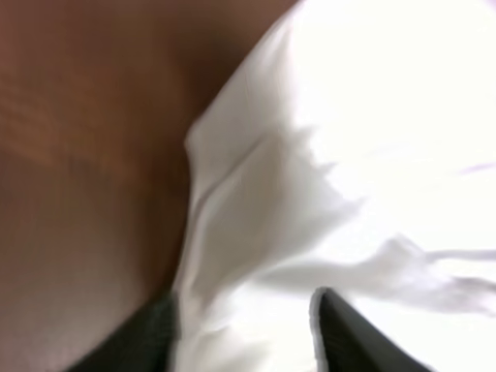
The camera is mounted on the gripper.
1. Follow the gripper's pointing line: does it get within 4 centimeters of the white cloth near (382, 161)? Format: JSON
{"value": false}
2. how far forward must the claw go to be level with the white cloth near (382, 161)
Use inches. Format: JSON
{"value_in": 6.2}
